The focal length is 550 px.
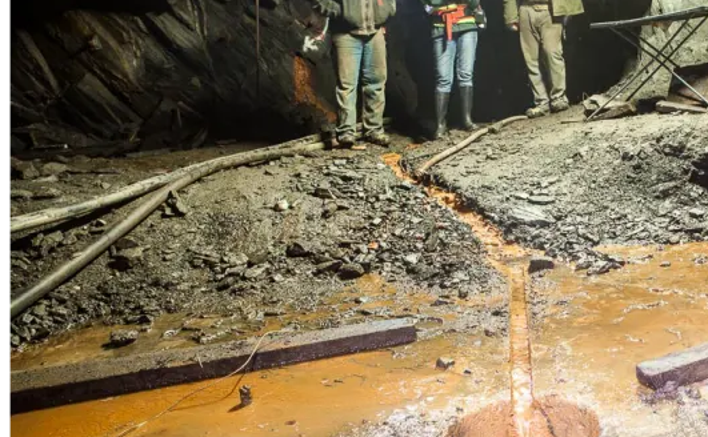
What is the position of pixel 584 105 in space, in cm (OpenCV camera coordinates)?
(288, -141, 667)

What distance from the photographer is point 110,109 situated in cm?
839

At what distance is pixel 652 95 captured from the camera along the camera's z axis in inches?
256

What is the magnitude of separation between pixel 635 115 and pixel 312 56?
5.49m

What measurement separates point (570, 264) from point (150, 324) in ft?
9.96

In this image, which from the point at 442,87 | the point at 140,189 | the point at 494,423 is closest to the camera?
the point at 494,423

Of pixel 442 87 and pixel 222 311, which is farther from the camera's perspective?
pixel 442 87

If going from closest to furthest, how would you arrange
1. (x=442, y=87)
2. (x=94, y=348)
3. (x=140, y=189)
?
(x=94, y=348) → (x=140, y=189) → (x=442, y=87)

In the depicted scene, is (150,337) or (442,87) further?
(442,87)

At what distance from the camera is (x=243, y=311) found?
12.9 feet

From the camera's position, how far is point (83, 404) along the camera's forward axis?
2.82 m

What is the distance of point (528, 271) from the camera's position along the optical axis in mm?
4045

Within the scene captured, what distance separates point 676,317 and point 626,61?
5.98m

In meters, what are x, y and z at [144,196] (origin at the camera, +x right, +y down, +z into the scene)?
(-1.91, -0.21, 5.23)

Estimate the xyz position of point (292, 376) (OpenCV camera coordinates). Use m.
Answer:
(-0.31, 0.80, 2.86)

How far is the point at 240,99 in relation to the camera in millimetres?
9033

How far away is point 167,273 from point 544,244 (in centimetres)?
302

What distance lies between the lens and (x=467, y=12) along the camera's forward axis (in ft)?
24.7

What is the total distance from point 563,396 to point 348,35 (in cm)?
591

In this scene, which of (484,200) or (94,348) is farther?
(484,200)

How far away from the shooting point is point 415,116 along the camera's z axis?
9900 millimetres

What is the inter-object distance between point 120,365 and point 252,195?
2584mm

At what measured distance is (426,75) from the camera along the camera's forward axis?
10.5m
